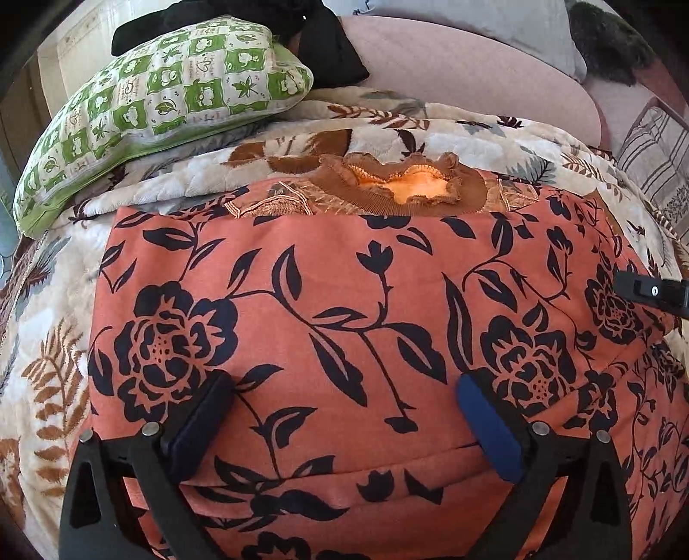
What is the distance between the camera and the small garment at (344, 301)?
Around 0.122 metres

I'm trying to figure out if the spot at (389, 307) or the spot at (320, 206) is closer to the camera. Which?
The spot at (389, 307)

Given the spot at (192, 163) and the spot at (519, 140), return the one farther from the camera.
The spot at (519, 140)

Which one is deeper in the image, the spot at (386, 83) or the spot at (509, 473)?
The spot at (386, 83)

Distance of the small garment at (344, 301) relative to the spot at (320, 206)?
Around 0.082 metres

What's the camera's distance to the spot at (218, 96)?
Around 0.203 metres

